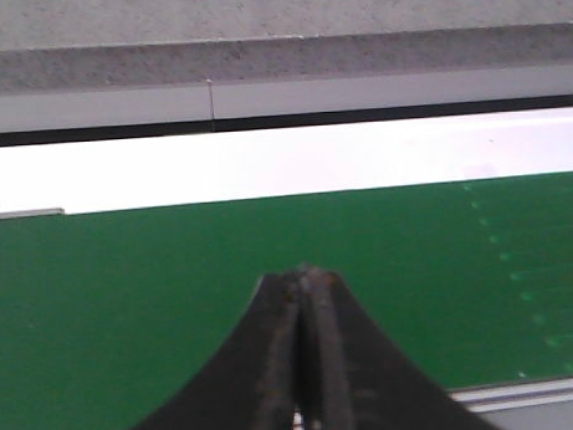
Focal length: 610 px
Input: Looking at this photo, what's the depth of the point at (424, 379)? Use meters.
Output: about 0.080 meters
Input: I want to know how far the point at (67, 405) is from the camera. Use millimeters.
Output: about 299 millimeters
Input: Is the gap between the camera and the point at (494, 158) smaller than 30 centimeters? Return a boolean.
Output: false
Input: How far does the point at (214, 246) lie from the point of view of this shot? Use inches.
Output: about 14.7 inches
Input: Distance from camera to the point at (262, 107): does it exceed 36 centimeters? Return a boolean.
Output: true
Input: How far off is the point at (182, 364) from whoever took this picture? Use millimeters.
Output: about 315 millimeters
